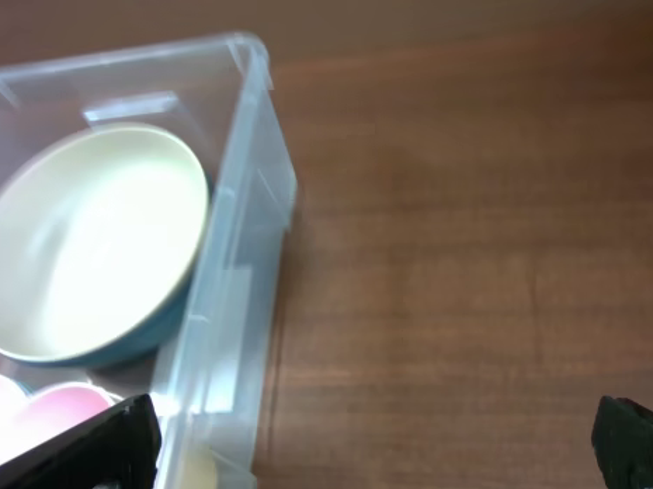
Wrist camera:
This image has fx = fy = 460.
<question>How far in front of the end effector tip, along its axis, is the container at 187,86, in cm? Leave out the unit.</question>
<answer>32.3</answer>
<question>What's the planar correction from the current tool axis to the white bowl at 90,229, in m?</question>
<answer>left: 0.262, then down: 0.076</answer>
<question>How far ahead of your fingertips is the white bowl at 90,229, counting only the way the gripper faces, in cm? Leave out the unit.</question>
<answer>29.4</answer>
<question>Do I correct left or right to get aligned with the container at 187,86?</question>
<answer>left</answer>
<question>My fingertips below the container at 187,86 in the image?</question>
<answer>yes</answer>
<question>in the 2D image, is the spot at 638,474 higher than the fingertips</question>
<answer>no</answer>
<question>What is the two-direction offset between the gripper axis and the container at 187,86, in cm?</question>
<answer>left: 16.7, then up: 4.0</answer>
